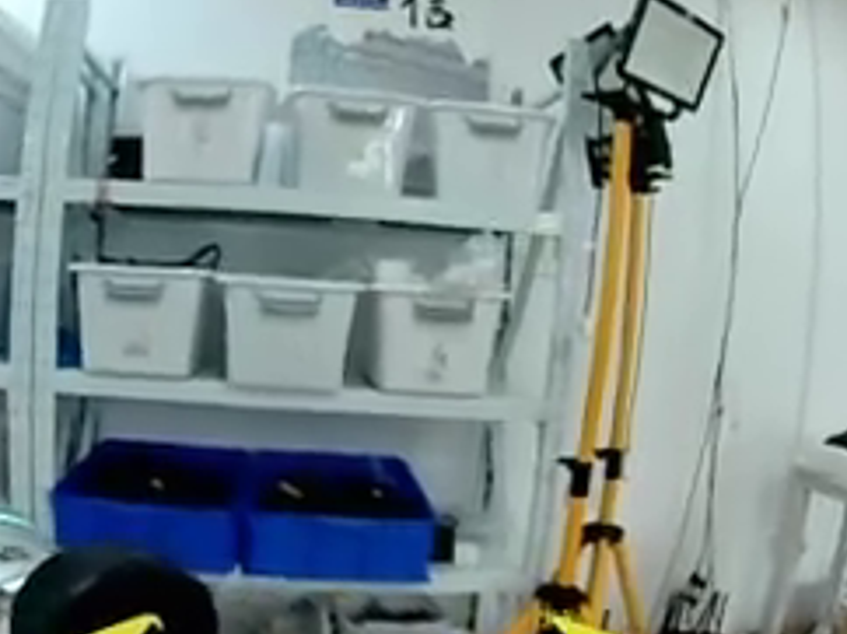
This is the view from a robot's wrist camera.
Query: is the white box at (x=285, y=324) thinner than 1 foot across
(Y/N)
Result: Y
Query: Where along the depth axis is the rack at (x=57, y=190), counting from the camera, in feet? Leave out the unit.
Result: 5
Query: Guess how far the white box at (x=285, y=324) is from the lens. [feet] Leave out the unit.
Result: 5
